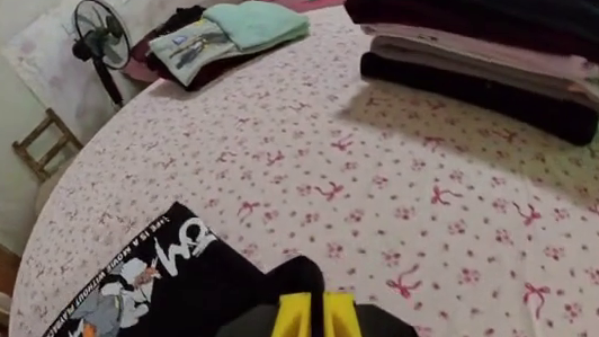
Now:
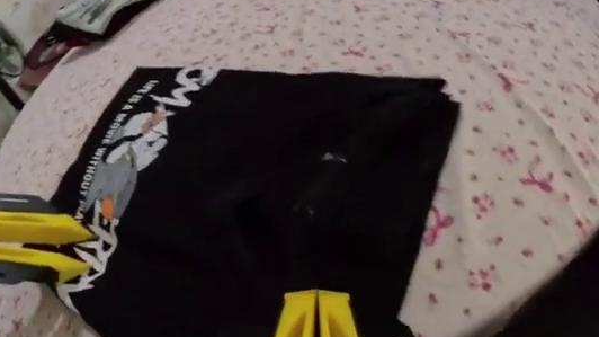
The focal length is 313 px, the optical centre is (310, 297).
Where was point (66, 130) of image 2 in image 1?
[122, 206]
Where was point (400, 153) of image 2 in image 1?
out of view
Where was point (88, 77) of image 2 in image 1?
[160, 137]
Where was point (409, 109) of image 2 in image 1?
out of view
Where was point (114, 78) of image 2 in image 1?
[177, 163]
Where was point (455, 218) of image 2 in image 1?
out of view
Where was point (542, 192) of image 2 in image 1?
out of view
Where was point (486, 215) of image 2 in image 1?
out of view
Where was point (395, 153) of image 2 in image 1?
out of view
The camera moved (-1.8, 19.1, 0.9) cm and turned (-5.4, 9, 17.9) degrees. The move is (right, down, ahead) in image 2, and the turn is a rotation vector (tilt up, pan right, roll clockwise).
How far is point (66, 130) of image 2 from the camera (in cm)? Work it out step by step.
Match in image 1: (122, 206)
Lens distortion: too large to triangulate
Estimated depth ~ 36.8 cm
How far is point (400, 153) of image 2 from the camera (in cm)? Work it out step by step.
Match in image 1: out of view, so can't triangulate
Estimated depth ~ 19.2 cm
